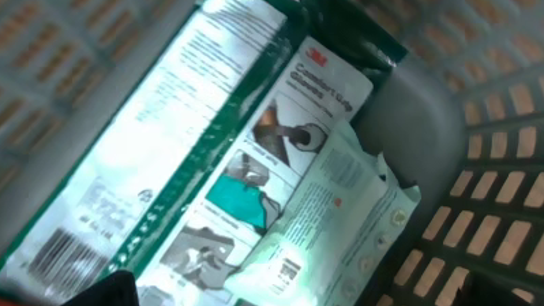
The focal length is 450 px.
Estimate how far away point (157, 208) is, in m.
0.28
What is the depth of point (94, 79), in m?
0.26
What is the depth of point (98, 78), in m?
0.27
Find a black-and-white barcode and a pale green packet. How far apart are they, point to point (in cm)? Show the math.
Black-and-white barcode: pixel (67, 265), depth ≈ 26.4 cm
Pale green packet: pixel (346, 194), depth ≈ 28.9 cm
Offset across the image ≈ 17.5 cm
Depth offset = 28.9 - 26.4 = 2.5 cm
Total distance = √(offset across the image² + depth offset²) = √(17.5² + 2.5²) = 17.7 cm
